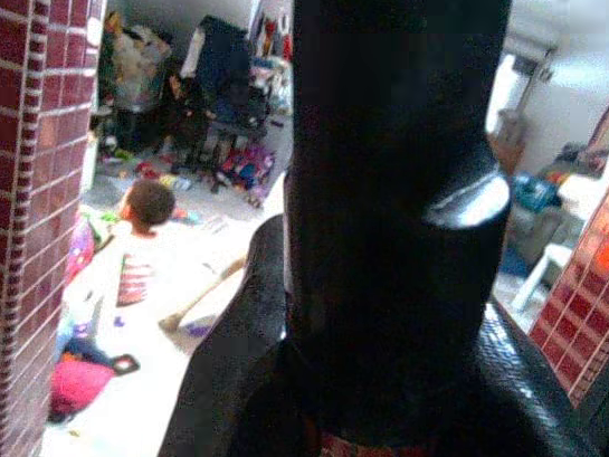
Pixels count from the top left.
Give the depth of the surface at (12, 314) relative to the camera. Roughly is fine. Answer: roughly 63 centimetres
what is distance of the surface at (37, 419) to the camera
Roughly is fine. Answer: roughly 84 centimetres
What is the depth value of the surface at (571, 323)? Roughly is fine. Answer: roughly 81 centimetres
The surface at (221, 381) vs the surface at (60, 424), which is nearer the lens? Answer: the surface at (221, 381)
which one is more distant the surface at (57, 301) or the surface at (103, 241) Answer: the surface at (103, 241)
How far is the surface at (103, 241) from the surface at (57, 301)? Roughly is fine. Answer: roughly 39 centimetres
